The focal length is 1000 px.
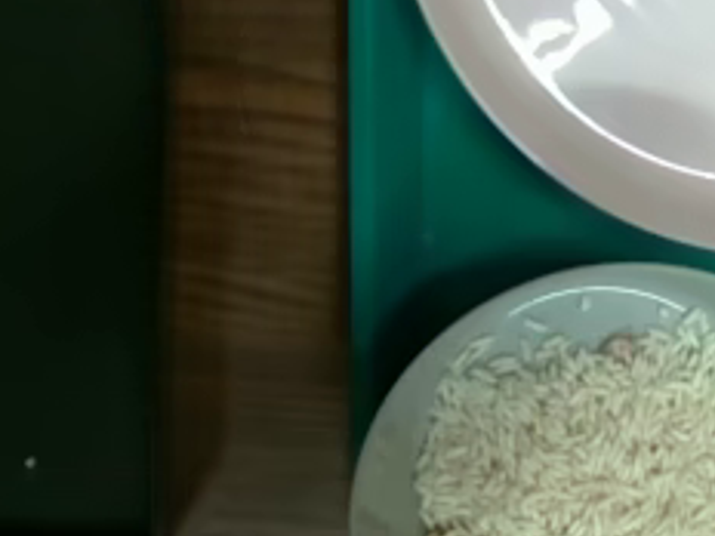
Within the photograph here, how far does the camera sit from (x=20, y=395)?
268 mm

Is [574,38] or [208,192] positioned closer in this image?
[574,38]

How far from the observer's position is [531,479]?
246 millimetres

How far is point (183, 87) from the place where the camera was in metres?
0.248

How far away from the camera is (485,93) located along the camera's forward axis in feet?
0.719

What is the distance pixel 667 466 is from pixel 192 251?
130 mm

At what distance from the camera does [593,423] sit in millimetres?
244

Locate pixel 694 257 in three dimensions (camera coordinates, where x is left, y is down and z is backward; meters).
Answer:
(-0.086, -0.003, -0.245)

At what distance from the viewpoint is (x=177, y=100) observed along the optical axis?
24.9 centimetres

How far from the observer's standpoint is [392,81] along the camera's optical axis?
0.234 metres

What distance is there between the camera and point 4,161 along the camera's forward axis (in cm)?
25.3

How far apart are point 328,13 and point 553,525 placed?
13.5 cm

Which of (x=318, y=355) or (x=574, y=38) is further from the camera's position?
(x=318, y=355)

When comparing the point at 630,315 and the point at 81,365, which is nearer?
the point at 630,315

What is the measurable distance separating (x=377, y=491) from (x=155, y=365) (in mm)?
68

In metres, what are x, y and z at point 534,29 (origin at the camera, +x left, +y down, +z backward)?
(-0.041, -0.055, -0.228)

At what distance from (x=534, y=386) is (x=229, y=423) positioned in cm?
8.0

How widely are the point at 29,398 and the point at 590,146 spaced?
0.503 feet

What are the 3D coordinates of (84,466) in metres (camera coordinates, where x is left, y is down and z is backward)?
(0.068, 0.051, -0.272)

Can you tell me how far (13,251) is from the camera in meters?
0.259

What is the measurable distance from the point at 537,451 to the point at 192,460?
0.091 m
